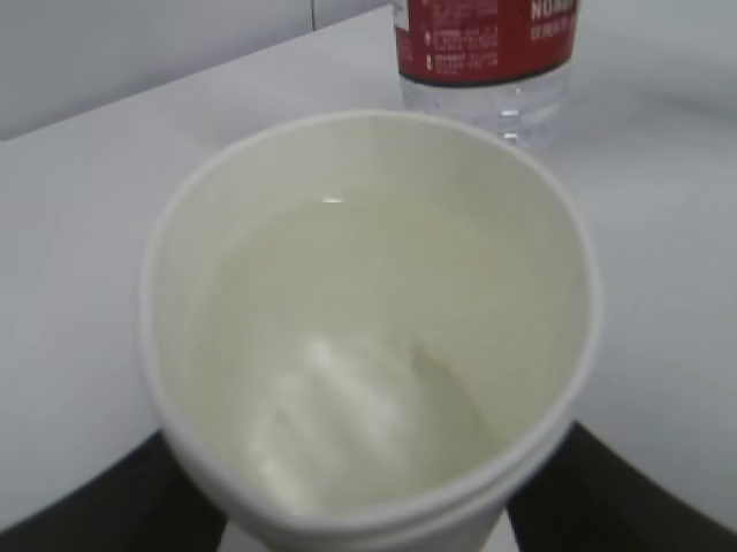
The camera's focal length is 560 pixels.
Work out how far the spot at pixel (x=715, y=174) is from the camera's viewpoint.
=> About 30.8 cm.
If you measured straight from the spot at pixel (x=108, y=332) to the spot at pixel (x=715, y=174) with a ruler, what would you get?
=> About 30.9 cm.
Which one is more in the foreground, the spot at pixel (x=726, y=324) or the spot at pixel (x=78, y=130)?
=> The spot at pixel (x=726, y=324).
